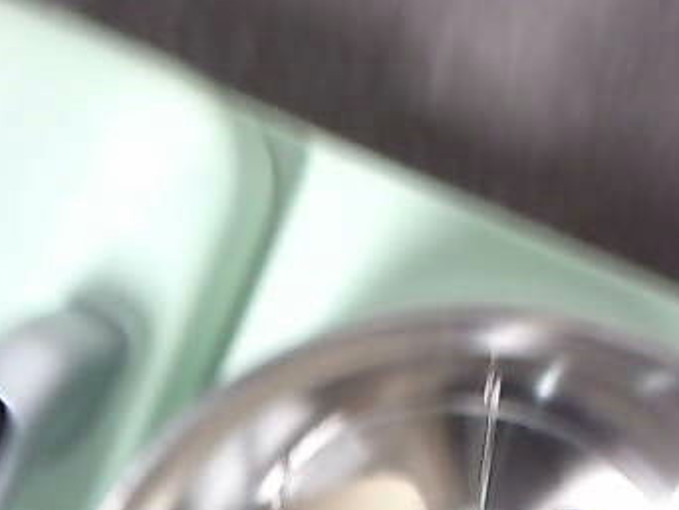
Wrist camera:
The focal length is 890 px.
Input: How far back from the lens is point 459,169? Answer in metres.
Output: 0.28
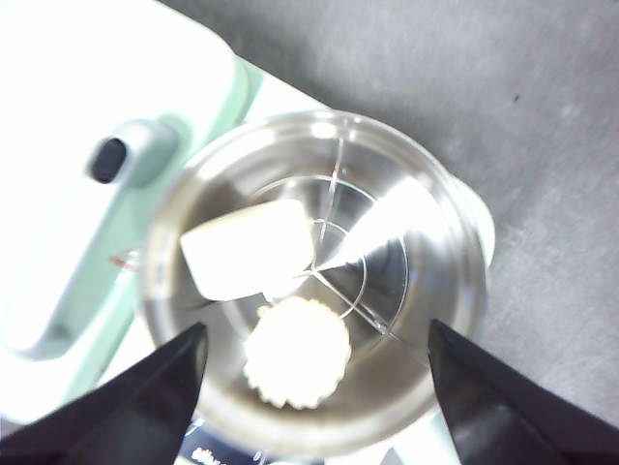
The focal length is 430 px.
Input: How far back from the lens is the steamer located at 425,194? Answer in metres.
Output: 0.19
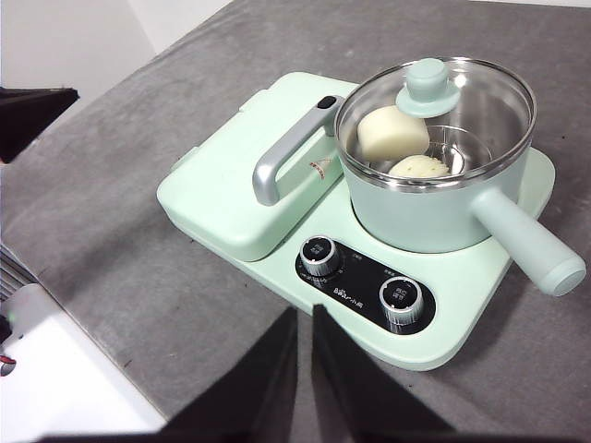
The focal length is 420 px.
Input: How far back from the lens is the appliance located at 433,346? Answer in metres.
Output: 0.31
